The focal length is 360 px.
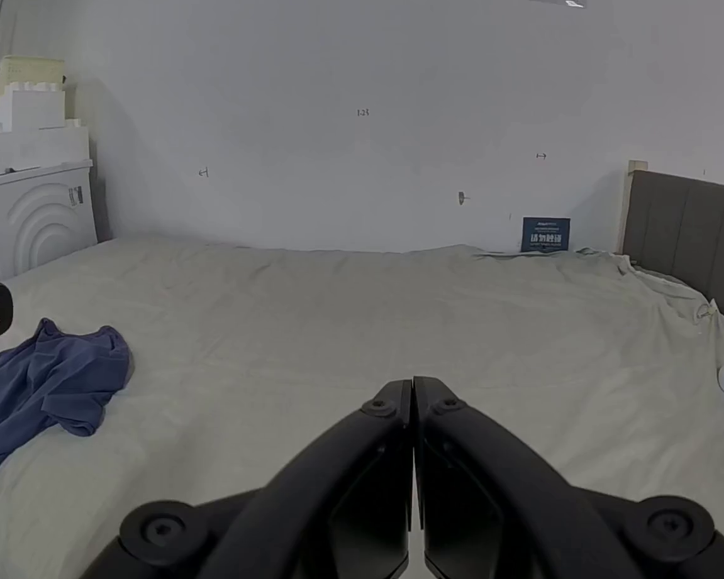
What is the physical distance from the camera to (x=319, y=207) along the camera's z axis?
122.4 cm

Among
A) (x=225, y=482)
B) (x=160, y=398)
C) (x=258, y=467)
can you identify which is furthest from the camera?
(x=160, y=398)

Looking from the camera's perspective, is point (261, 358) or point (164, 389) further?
point (261, 358)

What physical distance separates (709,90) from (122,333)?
197.8 centimetres

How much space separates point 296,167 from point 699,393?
1254 mm

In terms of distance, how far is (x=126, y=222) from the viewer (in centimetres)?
143.4

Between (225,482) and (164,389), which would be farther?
(164,389)

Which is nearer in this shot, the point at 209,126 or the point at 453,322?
the point at 453,322

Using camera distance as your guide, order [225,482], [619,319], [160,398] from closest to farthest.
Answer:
[225,482] < [160,398] < [619,319]

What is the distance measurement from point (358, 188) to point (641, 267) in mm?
949

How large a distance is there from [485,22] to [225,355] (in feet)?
3.89

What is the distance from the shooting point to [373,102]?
1.06m

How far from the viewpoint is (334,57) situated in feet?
3.35

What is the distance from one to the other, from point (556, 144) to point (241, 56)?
1166mm

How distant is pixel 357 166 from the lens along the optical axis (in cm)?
114.6

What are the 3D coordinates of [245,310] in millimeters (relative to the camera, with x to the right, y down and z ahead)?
(-254, 50, 762)

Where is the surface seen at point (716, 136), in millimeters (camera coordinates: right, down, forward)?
(1363, -537, 815)

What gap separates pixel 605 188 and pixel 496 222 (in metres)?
0.42

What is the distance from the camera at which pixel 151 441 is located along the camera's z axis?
407 mm

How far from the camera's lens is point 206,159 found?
4.077 ft

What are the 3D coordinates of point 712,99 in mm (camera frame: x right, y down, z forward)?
(1329, -678, 760)

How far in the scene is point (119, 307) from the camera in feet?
2.43

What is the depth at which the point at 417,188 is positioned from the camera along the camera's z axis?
3.733ft
